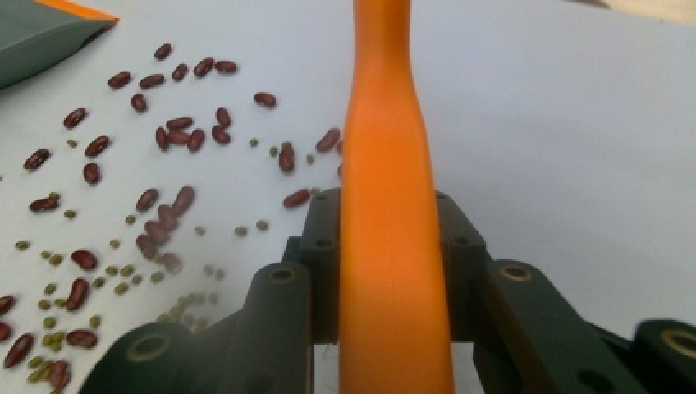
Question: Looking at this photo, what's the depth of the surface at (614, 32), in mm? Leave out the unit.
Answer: 218

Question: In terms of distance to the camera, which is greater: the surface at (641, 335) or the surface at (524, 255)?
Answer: surface at (524, 255)

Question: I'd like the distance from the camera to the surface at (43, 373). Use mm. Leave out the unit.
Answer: 157

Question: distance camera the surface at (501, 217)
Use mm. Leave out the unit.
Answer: 169

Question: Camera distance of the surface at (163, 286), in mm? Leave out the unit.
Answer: 171

